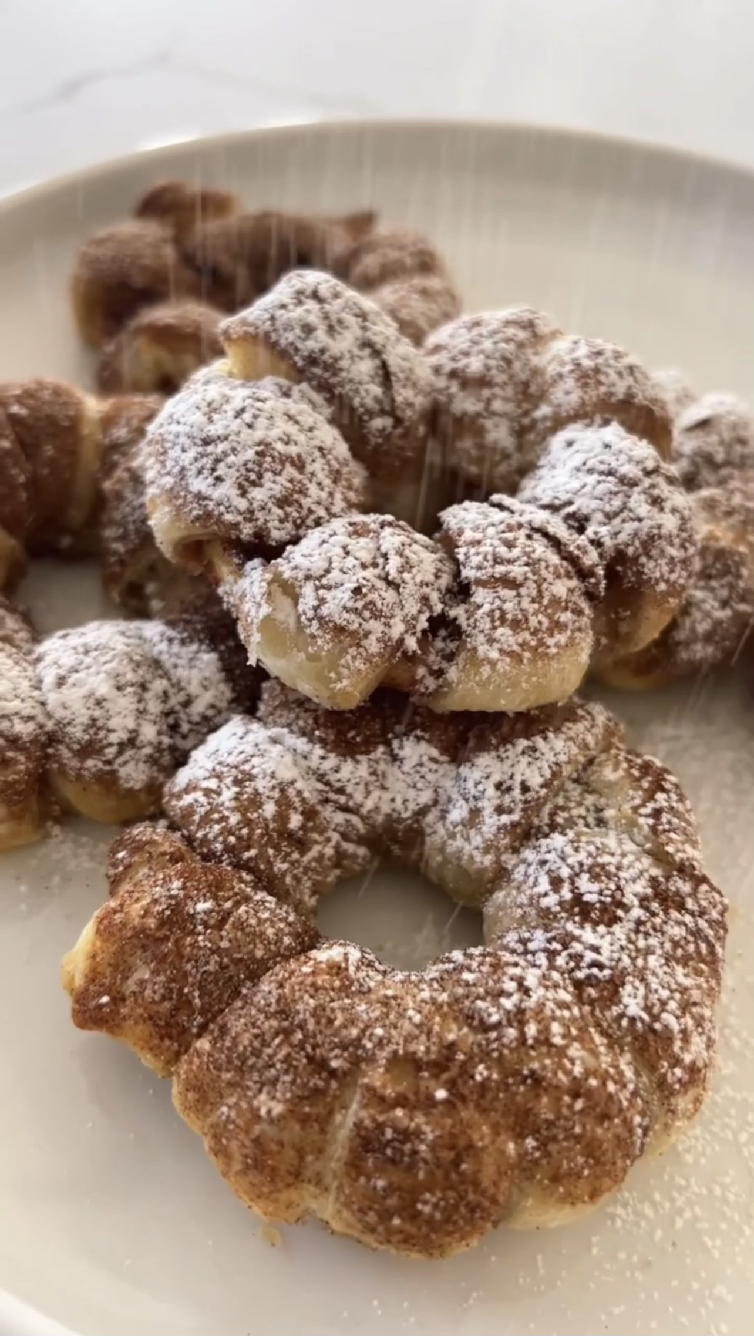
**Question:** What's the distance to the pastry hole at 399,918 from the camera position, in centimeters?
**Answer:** Around 27.3 centimeters.

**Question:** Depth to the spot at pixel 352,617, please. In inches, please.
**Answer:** It's about 9.8 inches away.

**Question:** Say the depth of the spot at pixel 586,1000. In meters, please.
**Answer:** Its depth is about 0.241 meters.

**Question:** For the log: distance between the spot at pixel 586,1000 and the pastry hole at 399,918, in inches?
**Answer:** Approximately 1.6 inches.

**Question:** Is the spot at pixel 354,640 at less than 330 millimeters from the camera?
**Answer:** Yes

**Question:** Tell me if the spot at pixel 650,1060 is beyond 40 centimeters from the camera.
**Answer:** No

